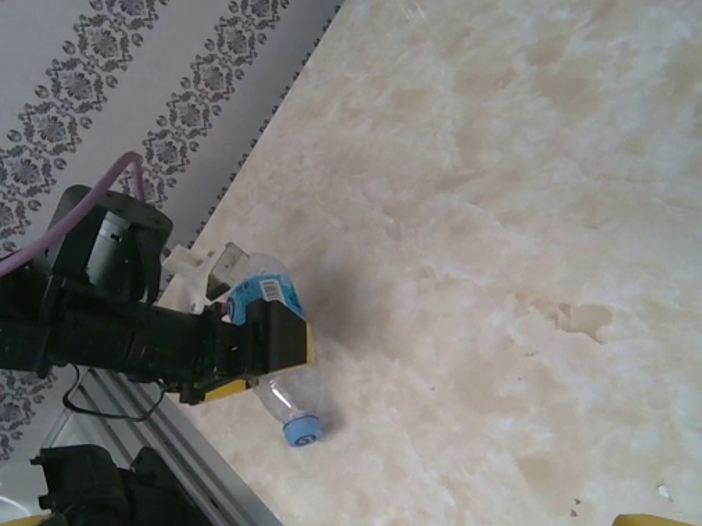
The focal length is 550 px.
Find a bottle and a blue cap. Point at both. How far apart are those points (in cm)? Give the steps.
Bottle: pixel (290, 393), depth ≈ 49.1 cm
Blue cap: pixel (303, 430), depth ≈ 47.1 cm
Difference in the image plane ≈ 3.3 cm
Depth difference = 49.1 − 47.1 = 2.0 cm
Straight-line distance = √(difference in the image plane² + depth difference²) = √(3.3² + 2.0²) = 3.9 cm
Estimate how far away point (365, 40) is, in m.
0.682
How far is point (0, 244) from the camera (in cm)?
65.4
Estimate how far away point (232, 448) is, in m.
0.561
